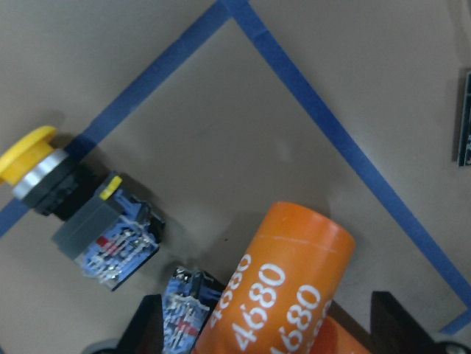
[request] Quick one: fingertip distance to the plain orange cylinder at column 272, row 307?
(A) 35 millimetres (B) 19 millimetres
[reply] (B) 19 millimetres
